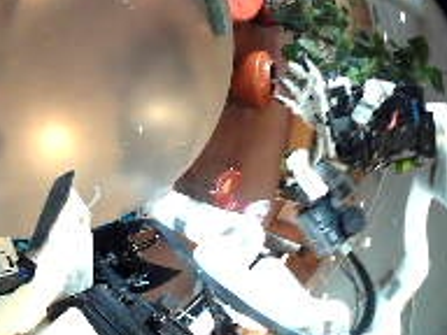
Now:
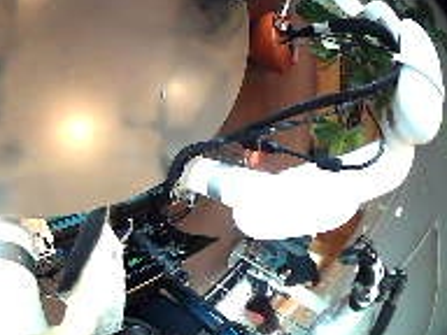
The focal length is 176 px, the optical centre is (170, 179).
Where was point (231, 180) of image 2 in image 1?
[197, 215]
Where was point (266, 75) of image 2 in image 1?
[245, 110]
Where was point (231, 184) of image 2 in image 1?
[197, 220]
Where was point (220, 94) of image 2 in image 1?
[195, 132]
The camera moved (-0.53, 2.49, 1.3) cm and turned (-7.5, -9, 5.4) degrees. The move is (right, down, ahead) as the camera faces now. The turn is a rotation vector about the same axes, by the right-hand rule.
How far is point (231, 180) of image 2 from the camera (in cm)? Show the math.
Match in image 1: (197, 215)
Lens distortion: small
Corrected for the turn = (197, 215) rotated by (7.5, 9, -5.4) degrees = (228, 188)
Shift in y = 188 - 180 = 8 px, too small to triangulate
Estimated depth ≈ 36.8 cm
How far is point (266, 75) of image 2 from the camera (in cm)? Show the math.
Match in image 1: (245, 110)
Lens distortion: too large to triangulate
Estimated depth ≈ 190.6 cm
